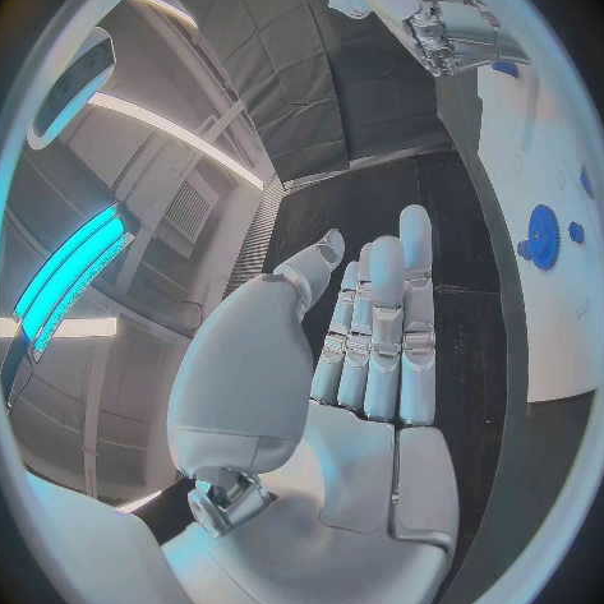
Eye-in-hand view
Prompt: Figure out whether point (201,258) or point (318,199) is nearer the camera.
Response: Point (318,199)

Prompt: What is the distance between the camera and point (174,298) (meters)? A rough figure will do.
Response: 1.5 m

Prompt: Which is nearer to us in this shot, point (151,337) or point (447,318)?
Response: Point (447,318)

Prompt: depth of point (151,238)
(in meters) A rough figure will do.
Response: 1.3 m

Prompt: Depth reading at point (167,374) (meters)? A rough figure will do.
Response: 1.5 m

